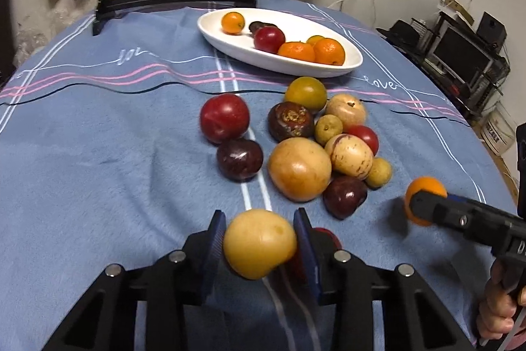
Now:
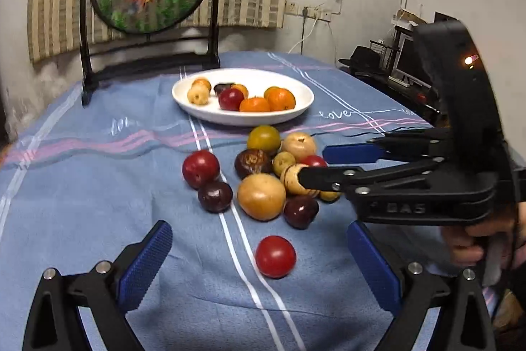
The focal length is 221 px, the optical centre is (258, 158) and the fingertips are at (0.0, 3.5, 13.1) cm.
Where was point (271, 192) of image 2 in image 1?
[316, 166]
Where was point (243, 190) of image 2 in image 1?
[280, 158]
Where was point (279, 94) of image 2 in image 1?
[329, 45]
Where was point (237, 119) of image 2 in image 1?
[275, 63]
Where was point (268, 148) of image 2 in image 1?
[311, 106]
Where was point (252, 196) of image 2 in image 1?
[292, 167]
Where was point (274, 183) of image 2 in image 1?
[320, 155]
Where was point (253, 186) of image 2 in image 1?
[295, 155]
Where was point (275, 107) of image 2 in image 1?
[321, 58]
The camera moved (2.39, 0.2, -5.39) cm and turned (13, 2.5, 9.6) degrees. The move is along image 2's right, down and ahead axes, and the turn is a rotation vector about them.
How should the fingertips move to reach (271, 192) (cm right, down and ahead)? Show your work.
In image 1: (316, 166)
Lens distortion: small
Without the rotation = (316, 166) rotated by (-13, -2.5, -9.6) degrees = (312, 208)
Shift in x = 312 - 271 = 41 px
Pixels from centre = 312 - 258 = 54 px
Depth = (focal length * move right - pixels from centre * move ahead) / shift = (221 * 2.39 - 54 * (-5.39)) / 41 = (528.19 - (-291.06)) / 41 = 819.25 / 41 = 20.0 cm
Right of the camera = (x - centre x) * depth / focal length = (271 - 258) * 20.0 / 221 = 1.2 cm
Down from the camera = (y - centre y) * depth / focal length = (192 - 158) * 20.0 / 221 = 3.1 cm
Offset = (right, down, depth) - fingertips = (1.2, 3.1, 20.0) - (0.0, 3.5, 13.1) = (1.2, -0.4, 6.9) cm
Between the fingers? no
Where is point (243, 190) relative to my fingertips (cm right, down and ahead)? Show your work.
In image 1: (280, 158)
Lens distortion: small
Without the rotation = (280, 158) rotated by (-13, -2.5, -9.6) degrees = (275, 206)
Shift in x = 275 - 243 = 32 px
Pixels from centre = 275 - 258 = 17 px
Depth = (focal length * move right - pixels from centre * move ahead) / shift = (221 * 2.39 - 17 * (-5.39)) / 32 = (528.19 - (-91.63)) / 32 = 619.82 / 32 = 19.4 cm
Right of the camera = (x - centre x) * depth / focal length = (243 - 258) * 19.4 / 221 = -1.3 cm
Down from the camera = (y - centre y) * depth / focal length = (190 - 158) * 19.4 / 221 = 2.8 cm
Offset = (right, down, depth) - fingertips = (-1.3, 2.8, 19.4) - (0.0, 3.5, 13.1) = (-1.3, -0.7, 6.3) cm
Between the fingers? no
